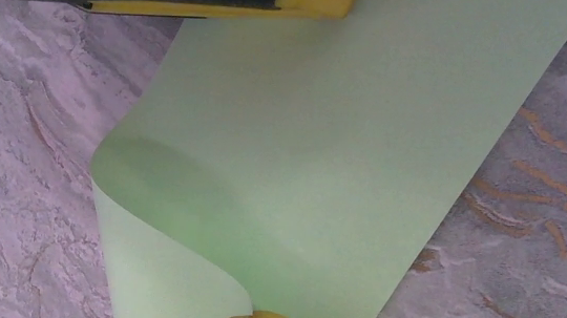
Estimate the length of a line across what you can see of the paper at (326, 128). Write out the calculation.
Actual size ≈ 9.7 cm
Edge pixels: (180, 28), (448, 212)
Apparent size = sqrt((448 - 180)^2 + (212 - 28)^2) = 325 px
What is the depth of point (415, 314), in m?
0.100
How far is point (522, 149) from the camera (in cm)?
9.2
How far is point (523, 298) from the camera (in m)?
0.091
